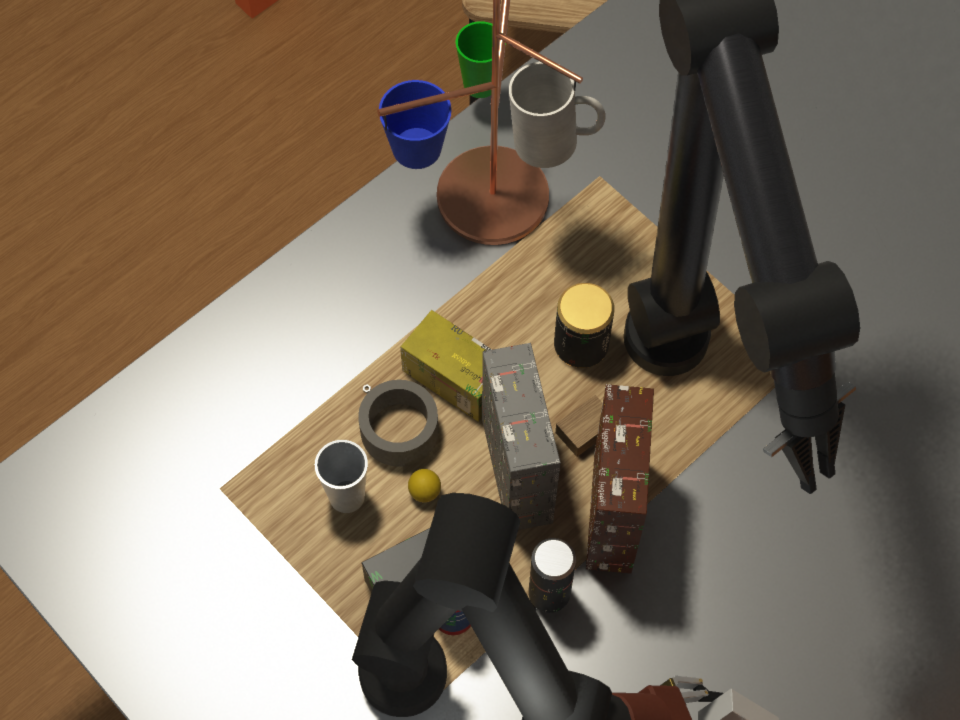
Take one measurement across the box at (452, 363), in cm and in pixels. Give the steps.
True size ~ 8.9 cm
Endpoints: (434, 391), (471, 336)
Size in the image = sqrt((471 - 434)**2 + (391 - 336)**2) = 66 px
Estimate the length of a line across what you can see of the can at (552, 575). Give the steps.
True size ~ 5.2 cm
Endpoints: (530, 573), (573, 577)
Size in the image = sqrt((573 - 530)**2 + (577 - 573)**2) = 43 px
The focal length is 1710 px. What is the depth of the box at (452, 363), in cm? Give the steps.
Distance = focal length * true size / size in the image = 1710 * 8.9 / 66 = 230.6 cm
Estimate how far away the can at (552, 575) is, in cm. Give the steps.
Distance = focal length * true size / size in the image = 1710 * 5.2 / 43 = 206.8 cm
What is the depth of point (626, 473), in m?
1.992
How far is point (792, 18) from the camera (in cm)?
254.2
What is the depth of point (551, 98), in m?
2.132
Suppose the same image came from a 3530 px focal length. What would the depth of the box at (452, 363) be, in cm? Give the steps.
Distance = focal length * true size / size in the image = 3530 * 8.9 / 66 = 476.0 cm
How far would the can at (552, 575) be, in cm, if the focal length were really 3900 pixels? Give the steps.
Distance = focal length * true size / size in the image = 3900 * 5.2 / 43 = 471.6 cm
